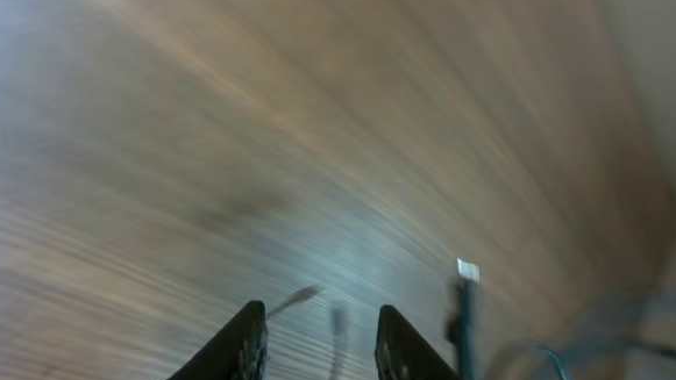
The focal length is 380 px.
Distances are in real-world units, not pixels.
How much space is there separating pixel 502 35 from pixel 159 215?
1.211ft

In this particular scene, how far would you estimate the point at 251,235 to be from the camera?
0.911 feet

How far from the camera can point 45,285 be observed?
21.1 centimetres

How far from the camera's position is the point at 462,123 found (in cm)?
38.4

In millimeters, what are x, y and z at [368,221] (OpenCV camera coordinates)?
(27, 28, 337)

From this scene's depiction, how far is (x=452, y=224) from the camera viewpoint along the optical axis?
403 mm

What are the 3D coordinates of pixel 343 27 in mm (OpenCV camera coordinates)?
(4, -125, 289)

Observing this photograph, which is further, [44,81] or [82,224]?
[82,224]

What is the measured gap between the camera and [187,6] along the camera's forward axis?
0.744 ft

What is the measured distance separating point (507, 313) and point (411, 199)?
255mm

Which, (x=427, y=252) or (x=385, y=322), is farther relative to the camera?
(x=427, y=252)

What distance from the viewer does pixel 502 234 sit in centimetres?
45.7

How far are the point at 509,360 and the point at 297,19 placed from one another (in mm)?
512

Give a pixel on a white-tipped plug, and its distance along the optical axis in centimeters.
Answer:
(465,272), 43.1 centimeters

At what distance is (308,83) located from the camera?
0.281m

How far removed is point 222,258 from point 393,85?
0.199m

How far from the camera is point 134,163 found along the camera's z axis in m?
0.226

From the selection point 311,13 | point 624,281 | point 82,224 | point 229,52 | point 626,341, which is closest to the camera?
point 82,224
